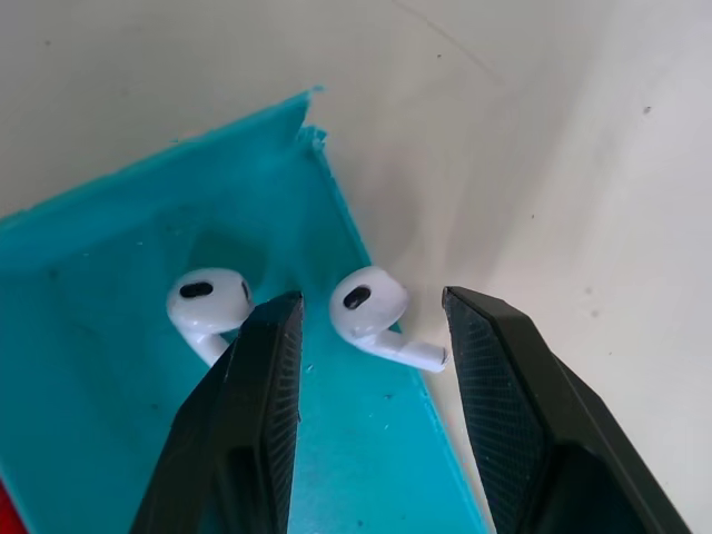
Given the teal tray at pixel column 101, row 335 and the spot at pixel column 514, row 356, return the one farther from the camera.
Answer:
teal tray at pixel column 101, row 335
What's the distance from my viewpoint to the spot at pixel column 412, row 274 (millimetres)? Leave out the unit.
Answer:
122
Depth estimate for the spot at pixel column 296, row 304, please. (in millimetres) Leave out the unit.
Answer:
85
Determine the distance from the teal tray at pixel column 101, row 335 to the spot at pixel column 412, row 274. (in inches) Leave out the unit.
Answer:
3.2
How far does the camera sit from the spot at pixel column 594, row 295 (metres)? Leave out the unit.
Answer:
0.133
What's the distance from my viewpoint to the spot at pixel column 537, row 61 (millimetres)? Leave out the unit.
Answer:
127
